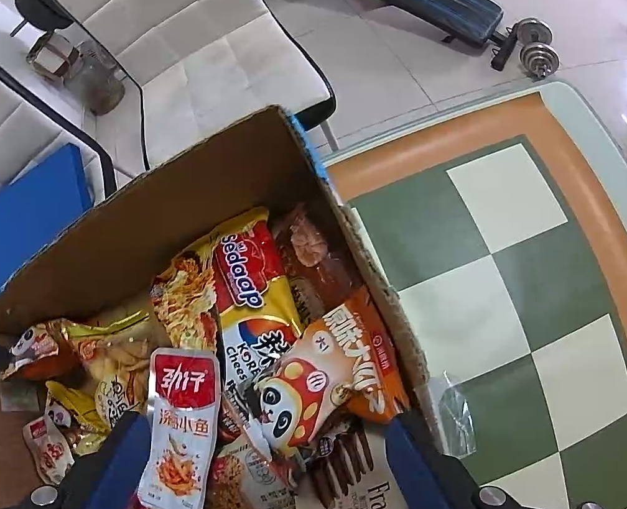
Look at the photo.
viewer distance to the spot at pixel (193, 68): 817mm
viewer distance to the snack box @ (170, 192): 217mm
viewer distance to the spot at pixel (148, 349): 243mm
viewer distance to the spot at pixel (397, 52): 1178mm
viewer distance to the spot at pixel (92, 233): 217mm
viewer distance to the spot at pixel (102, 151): 841mm
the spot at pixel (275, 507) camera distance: 192mm
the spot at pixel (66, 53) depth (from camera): 1221mm
